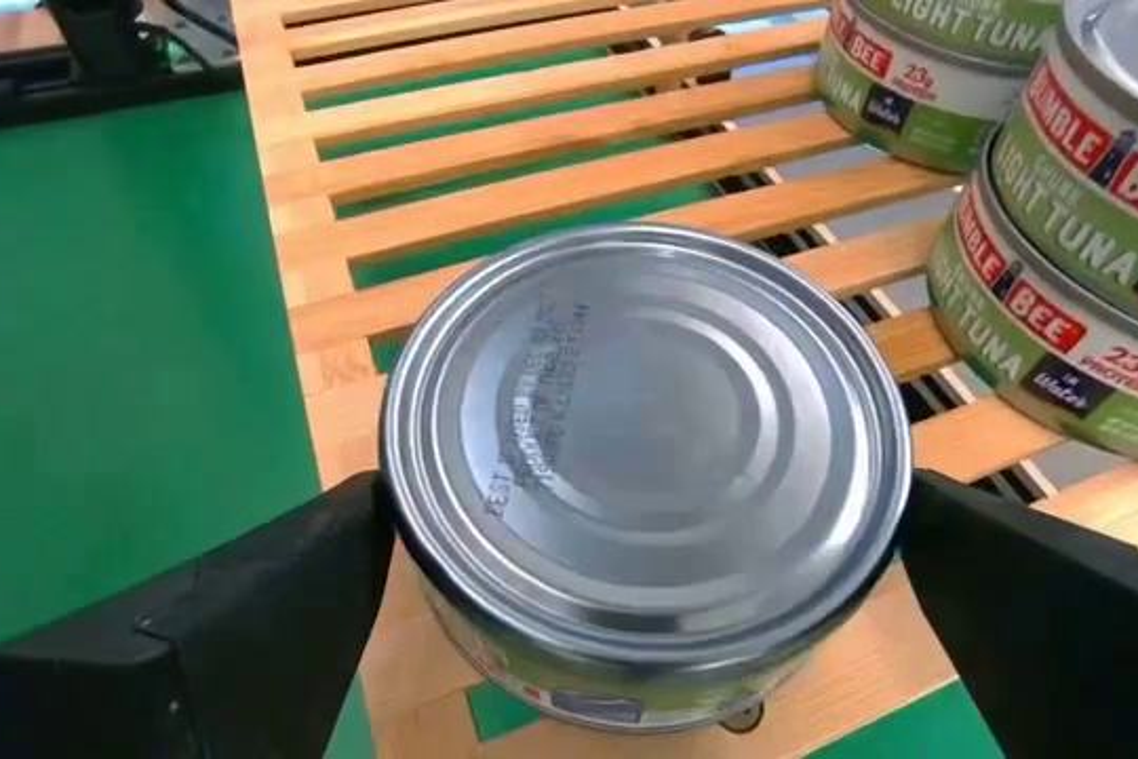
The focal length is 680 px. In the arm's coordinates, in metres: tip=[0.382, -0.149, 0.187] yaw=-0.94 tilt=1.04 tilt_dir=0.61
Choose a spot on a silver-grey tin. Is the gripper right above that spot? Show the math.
Silver-grey tin: pixel (645, 429)
Where the gripper would land: (646, 497)
Gap right in the picture ≈ -0.002 m
Gap up in the picture ≈ 0.000 m
Picture right, in the arm's axes = (cos(yaw), sin(yaw)) = (cos(-0.94), sin(-0.94)) = (0.590, -0.808)
Picture up, in the arm's axes = (-sin(yaw), cos(yaw)) = (0.808, 0.590)
Move = gap right × picture right + gap up × picture up = -0.002 × (0.590, -0.808) + 0.000 × (0.808, 0.590) = (-0.001, 0.002) m
Goal = tip + move = (0.382, -0.149) + (-0.001, 0.002) = (0.381, -0.147) m
Length of the move = √((-0.001)² + 0.002²) = 0.002 m
Lined up (within 0.02 m)? 0.002 < 0.02, so yes
